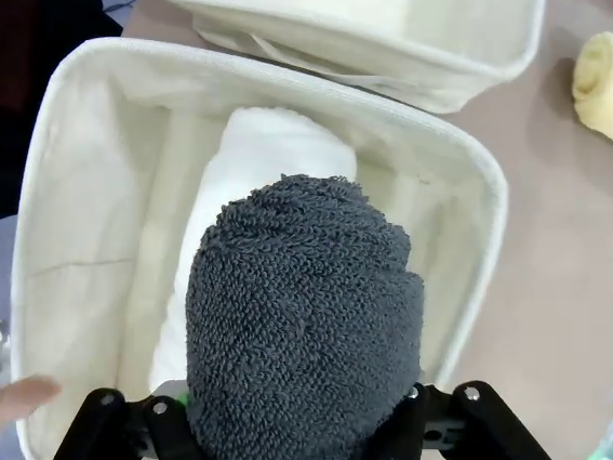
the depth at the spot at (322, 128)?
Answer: Maybe 0.221 meters.
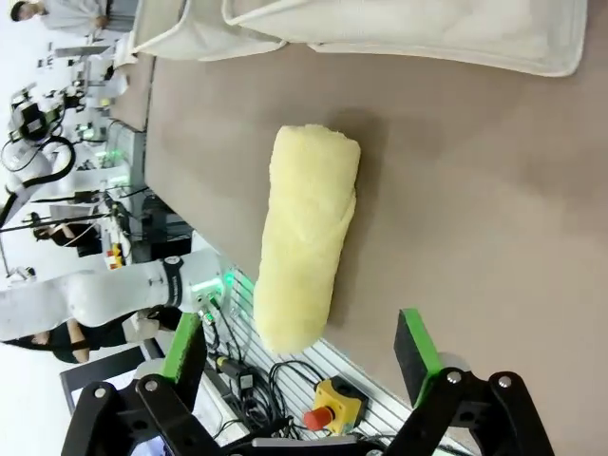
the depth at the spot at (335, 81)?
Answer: Maybe 0.334 meters.
